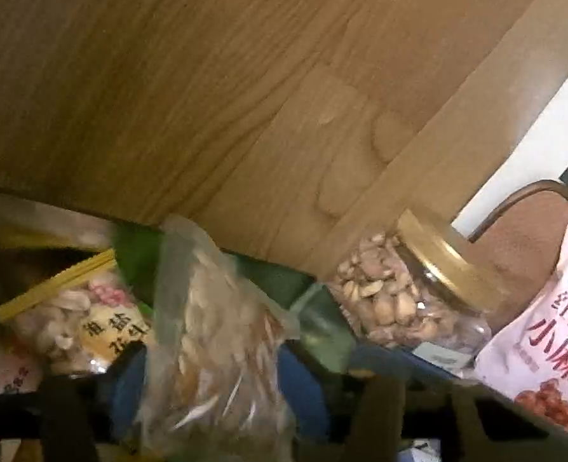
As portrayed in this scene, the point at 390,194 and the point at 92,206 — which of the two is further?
the point at 390,194

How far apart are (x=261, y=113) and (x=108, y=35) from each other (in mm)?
94

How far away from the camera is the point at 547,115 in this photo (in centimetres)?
32.0

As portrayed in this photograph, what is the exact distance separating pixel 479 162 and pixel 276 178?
0.155 metres

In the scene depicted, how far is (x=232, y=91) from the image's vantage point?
0.246 m

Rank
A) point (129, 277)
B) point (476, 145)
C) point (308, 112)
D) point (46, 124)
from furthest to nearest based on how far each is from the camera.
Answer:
point (476, 145), point (308, 112), point (46, 124), point (129, 277)

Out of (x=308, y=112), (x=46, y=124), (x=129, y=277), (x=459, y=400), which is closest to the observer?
(x=459, y=400)

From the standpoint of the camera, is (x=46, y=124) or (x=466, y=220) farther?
(x=466, y=220)

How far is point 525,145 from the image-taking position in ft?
1.092

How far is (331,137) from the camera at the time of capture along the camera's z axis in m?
0.281

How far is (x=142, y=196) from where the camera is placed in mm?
272

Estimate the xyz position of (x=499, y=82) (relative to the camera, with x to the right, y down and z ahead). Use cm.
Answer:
(14.6, -9.8, 28.4)

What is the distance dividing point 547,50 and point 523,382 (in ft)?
0.936

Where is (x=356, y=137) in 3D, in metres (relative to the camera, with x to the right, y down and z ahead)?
(0.045, -0.057, 0.286)

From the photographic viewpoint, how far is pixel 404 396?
92 millimetres

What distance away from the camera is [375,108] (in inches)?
10.81

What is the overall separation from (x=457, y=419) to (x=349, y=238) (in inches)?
10.30

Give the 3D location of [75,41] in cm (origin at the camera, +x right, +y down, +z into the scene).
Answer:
(-9.9, -9.4, 20.3)

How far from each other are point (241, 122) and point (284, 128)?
2.6cm

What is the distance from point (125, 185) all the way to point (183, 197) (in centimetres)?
3.6

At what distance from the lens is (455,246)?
0.908 feet

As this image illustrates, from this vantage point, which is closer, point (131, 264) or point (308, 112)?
point (131, 264)

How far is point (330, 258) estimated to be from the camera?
34.8 centimetres
